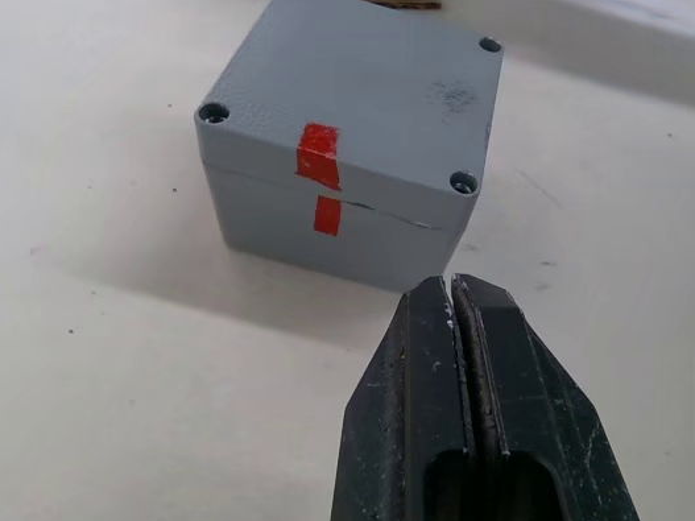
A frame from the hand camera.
Before I do anything, I need to know how wide the grey box at (x=342, y=125) is. Answer: Approximately 7.4 cm.
Can you measure the shallow square grey plastic lid at (x=404, y=81) to the grey box at (x=342, y=125)? Answer: Around 2.8 cm.
